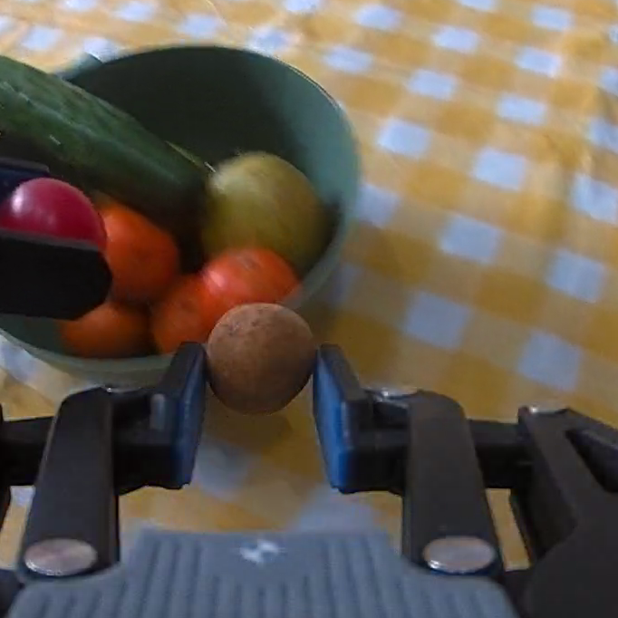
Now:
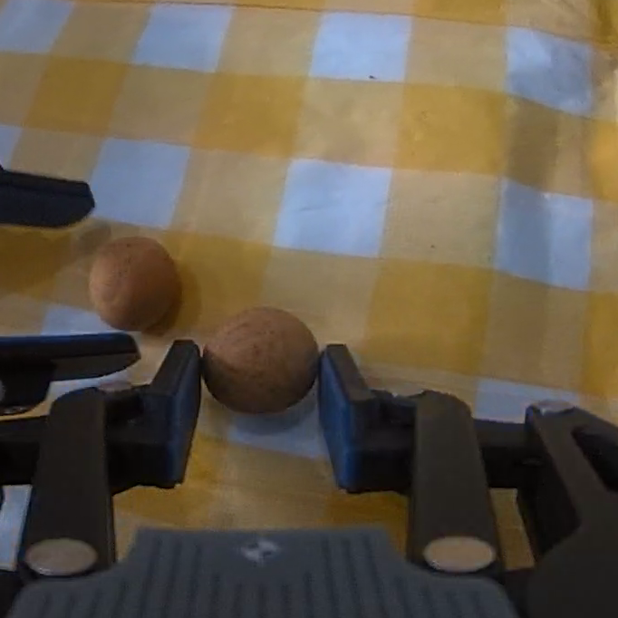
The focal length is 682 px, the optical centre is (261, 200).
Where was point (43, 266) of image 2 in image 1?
hidden
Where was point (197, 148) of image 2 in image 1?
out of view
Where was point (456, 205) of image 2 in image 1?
out of view
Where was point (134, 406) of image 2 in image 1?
on the gripper
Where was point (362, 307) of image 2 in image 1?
out of view
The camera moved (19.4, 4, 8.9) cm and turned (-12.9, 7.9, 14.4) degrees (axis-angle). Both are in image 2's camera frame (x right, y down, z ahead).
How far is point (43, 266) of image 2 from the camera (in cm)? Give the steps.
Same point in image 1: hidden, so can't triangulate
Estimated depth ≈ 20.2 cm
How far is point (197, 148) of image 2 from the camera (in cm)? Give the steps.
Same point in image 1: out of view, so can't triangulate
Estimated depth ≈ 21.1 cm
